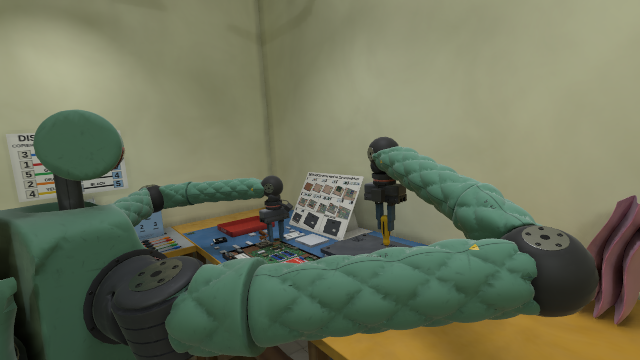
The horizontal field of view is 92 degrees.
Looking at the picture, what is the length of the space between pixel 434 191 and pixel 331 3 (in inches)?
49.35

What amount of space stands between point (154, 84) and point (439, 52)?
4.719ft

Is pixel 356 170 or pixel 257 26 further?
pixel 257 26

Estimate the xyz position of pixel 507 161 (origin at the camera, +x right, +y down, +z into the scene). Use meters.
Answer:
(0.588, -0.058, 0.982)

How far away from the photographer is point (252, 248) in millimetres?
1301

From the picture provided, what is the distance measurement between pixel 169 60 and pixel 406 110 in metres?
1.323

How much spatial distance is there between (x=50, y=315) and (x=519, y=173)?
113.9cm

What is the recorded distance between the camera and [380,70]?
132.3cm

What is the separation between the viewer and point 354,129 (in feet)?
4.887

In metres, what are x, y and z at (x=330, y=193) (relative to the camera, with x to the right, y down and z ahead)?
(0.051, 0.065, 1.519)

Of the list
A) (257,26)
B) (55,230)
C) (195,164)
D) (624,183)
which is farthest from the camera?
(257,26)

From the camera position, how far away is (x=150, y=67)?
1671 mm

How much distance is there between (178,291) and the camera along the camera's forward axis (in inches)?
17.29

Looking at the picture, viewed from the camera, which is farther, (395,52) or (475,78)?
(395,52)

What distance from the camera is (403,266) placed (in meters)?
0.407

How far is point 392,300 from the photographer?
1.292 ft

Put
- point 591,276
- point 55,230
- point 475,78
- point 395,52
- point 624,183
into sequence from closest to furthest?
point 591,276
point 55,230
point 624,183
point 475,78
point 395,52

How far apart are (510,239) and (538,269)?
2.01 inches

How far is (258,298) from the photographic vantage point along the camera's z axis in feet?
1.351

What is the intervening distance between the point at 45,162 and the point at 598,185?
1.199 m

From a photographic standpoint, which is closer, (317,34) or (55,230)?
(55,230)

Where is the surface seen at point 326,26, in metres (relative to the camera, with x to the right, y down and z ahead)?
(0.032, -0.757, 1.546)

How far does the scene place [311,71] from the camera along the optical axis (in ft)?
5.528
